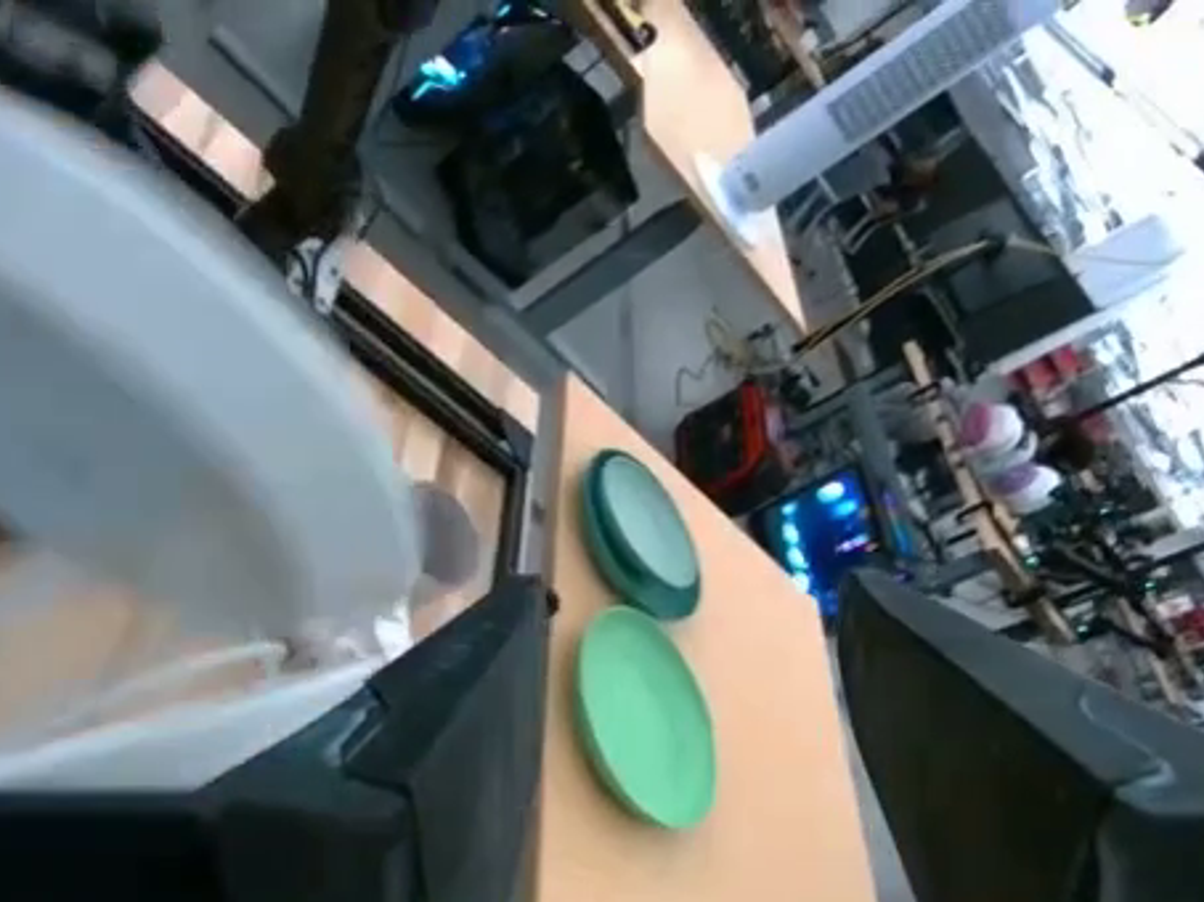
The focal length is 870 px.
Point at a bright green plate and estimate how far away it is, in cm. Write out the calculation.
Position in the image: (643, 717)
Edges: (607, 611), (679, 825)
Size in pixels = sqrt((679 - 607)^2 + (825 - 611)^2) = 226 px
Physical size: about 23.9 cm
Depth = focal length * physical size / size in pixels = 870 * 23.9 / 226 = 92.0 cm
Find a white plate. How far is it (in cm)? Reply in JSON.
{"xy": [70, 332], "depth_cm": 21.8}
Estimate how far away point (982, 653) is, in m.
0.08
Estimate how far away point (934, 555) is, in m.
3.23
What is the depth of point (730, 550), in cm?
141.7
